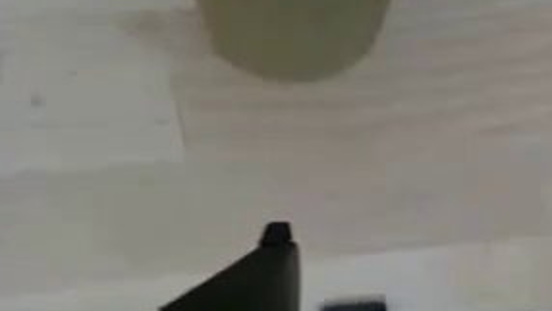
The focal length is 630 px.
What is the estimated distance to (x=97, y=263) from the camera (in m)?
0.226

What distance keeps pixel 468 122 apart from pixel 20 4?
0.132 meters

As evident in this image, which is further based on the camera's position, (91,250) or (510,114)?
(91,250)

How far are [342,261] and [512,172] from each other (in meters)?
0.069

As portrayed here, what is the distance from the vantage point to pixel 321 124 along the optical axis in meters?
0.196

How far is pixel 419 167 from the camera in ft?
0.673

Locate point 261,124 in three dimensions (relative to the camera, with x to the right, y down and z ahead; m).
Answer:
(-0.004, -0.010, 0.196)

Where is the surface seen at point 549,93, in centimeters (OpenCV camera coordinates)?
(8.8, -2.0, 19.0)

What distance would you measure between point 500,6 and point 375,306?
0.404 ft

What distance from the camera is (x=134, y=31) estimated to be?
0.593ft

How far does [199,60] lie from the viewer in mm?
185

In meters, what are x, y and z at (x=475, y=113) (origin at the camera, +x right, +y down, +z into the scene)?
(0.064, -0.014, 0.194)

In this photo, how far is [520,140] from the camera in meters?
0.199

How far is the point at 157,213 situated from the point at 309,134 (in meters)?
0.057

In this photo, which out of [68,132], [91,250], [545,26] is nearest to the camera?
[545,26]

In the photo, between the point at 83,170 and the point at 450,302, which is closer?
the point at 83,170

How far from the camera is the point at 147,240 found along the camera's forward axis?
221 millimetres

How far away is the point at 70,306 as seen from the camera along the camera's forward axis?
237 millimetres

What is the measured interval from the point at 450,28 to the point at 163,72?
84 mm

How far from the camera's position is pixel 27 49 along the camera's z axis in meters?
0.184

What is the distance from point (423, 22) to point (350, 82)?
28mm

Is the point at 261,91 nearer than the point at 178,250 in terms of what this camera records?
Yes

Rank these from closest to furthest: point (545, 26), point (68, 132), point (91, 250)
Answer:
point (545, 26)
point (68, 132)
point (91, 250)
